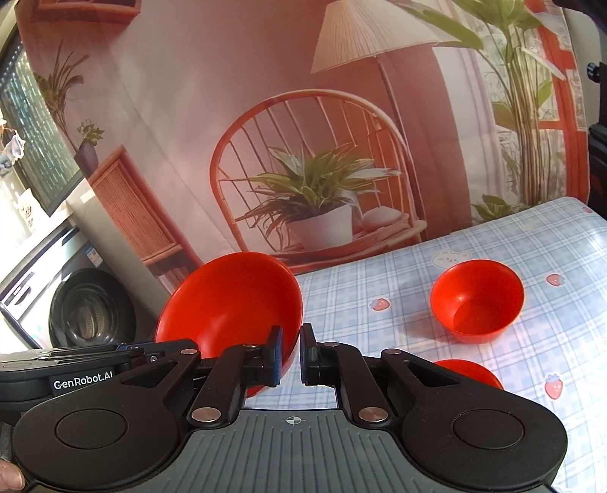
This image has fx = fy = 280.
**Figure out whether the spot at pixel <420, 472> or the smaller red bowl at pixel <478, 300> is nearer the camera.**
The spot at pixel <420, 472>.

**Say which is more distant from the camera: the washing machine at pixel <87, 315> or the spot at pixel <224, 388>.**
The washing machine at pixel <87, 315>.

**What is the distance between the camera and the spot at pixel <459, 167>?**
0.475 m.

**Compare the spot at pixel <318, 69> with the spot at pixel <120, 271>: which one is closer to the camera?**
The spot at pixel <318, 69>.

